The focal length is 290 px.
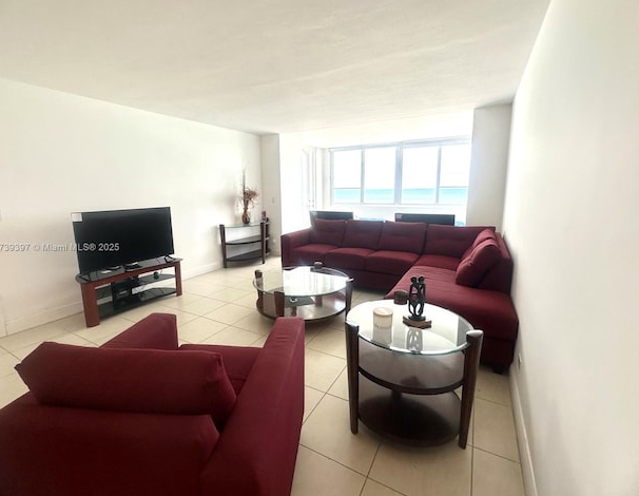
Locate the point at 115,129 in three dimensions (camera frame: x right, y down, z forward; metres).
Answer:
(-2.41, -1.40, 3.47)

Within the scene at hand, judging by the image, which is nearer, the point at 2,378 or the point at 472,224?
the point at 2,378

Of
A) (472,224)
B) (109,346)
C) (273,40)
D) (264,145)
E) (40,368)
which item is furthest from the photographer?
(264,145)

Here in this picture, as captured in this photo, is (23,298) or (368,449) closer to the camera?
(368,449)

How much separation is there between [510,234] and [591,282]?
2.36 metres

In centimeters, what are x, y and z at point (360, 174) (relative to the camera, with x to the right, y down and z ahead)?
(109, -197, 793)

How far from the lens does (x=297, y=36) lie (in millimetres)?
2025

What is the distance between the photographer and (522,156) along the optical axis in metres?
2.62

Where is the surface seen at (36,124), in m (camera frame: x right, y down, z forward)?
(-2.74, -1.20, 2.84)

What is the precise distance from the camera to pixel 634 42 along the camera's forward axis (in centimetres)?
76

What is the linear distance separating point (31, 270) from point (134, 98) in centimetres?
208

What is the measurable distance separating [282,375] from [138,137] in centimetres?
384

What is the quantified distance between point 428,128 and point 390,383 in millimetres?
5268

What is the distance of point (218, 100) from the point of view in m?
3.41

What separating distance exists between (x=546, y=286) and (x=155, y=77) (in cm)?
336

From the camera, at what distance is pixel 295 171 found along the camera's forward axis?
20.3ft

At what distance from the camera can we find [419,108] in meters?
3.97

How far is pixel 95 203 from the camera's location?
3.35 m

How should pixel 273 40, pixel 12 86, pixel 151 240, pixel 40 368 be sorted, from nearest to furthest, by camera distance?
1. pixel 40 368
2. pixel 273 40
3. pixel 12 86
4. pixel 151 240

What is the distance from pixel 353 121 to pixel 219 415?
4.67 m

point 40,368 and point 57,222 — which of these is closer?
point 40,368

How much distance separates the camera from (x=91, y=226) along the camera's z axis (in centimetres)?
308

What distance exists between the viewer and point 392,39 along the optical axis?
210 centimetres
